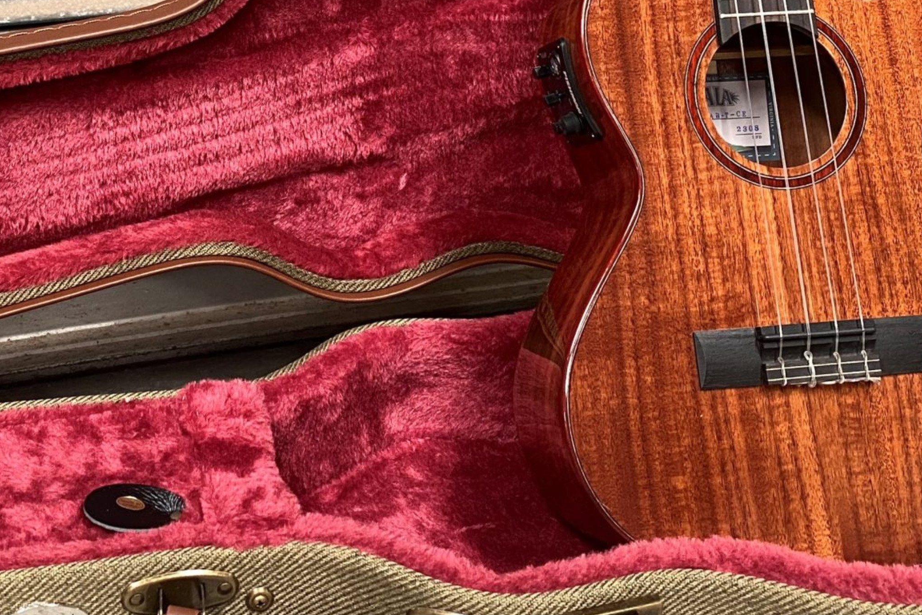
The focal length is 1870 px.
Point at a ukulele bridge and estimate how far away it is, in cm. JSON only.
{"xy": [812, 354], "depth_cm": 83.7}
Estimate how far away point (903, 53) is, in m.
0.868
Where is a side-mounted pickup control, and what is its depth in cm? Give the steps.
Location: (565, 94)
Edges: (547, 44), (584, 140)
Apparent size = √((584 − 547)² + (140 − 44)²) = 103 px
Actual size ≈ 4.8 cm
Distance from the camera = focal length × actual size ÷ apparent size = 1870 × 4.8 ÷ 103 = 87.1 cm
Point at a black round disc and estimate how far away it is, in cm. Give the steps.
Location: (132, 506)
Edges: (83, 507), (185, 506)
Apparent size = √((185 − 83)² + (507 − 506)²) = 102 px
Actual size ≈ 4.7 cm
Distance from the camera = focal length × actual size ÷ apparent size = 1870 × 4.7 ÷ 102 = 86.2 cm
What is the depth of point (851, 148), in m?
0.856
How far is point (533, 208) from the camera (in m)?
1.013
